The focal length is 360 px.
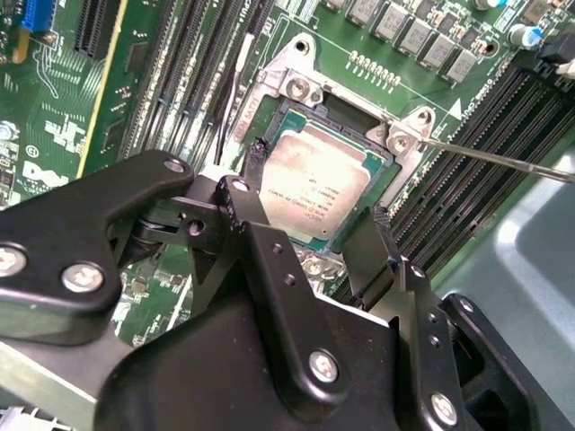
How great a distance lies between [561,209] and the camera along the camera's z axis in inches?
5.83

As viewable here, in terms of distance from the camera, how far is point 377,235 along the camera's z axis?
5.34 inches

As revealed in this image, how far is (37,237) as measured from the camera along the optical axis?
6.3 centimetres

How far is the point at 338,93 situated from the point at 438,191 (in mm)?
66

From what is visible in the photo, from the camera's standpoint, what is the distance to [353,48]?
5.11 inches

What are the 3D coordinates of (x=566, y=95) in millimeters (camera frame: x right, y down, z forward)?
(106, -45, 132)

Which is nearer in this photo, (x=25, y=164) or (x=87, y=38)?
(x=87, y=38)

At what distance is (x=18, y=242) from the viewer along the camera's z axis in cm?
6.0

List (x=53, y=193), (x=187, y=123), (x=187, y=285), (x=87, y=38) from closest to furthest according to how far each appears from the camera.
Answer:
(x=53, y=193) < (x=87, y=38) < (x=187, y=123) < (x=187, y=285)

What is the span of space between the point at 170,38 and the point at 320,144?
6.7 cm

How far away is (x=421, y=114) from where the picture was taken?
14.2cm

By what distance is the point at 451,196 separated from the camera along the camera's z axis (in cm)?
15.6

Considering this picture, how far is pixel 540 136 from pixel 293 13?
111mm

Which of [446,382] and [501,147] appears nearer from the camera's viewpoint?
[446,382]

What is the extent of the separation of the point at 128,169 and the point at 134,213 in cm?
1.4

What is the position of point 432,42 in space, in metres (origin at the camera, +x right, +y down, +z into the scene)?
(0.051, -0.060, 0.124)

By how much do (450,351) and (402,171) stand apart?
85mm

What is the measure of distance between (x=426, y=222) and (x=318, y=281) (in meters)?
0.059

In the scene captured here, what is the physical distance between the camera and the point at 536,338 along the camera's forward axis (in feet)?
0.430

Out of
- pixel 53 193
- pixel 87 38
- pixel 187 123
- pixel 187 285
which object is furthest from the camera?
pixel 187 285

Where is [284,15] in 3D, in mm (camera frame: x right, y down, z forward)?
(-1, -70, 124)

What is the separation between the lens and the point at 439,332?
9.1cm

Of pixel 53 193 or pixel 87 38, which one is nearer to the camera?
pixel 53 193
